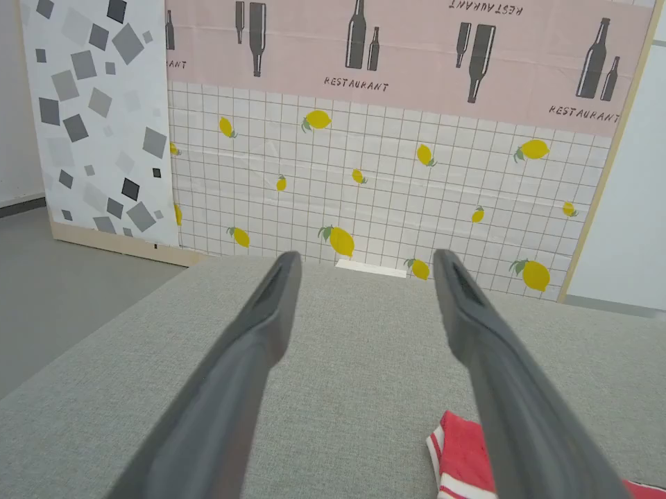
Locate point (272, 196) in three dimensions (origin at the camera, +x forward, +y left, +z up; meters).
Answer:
(1.083, 0.189, 0.170)

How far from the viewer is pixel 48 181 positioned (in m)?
1.284

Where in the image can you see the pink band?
[397,63]

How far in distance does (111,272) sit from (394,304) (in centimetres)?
118.5

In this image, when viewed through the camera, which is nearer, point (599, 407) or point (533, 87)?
point (599, 407)

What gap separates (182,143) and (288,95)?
39.0 cm

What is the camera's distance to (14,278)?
117.6 centimetres

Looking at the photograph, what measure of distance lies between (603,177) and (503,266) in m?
0.353

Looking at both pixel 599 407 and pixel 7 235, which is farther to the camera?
pixel 7 235

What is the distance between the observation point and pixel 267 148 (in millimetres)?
1026

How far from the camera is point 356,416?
287 millimetres

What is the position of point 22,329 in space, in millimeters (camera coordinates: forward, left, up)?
(963, 860, -223)

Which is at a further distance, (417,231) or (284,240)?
(284,240)

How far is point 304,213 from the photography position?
42.50 inches

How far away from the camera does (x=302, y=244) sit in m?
1.123

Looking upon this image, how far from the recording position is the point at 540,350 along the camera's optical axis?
1.221 feet

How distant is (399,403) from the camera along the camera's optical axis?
299 mm

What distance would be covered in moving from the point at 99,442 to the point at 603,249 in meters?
1.352
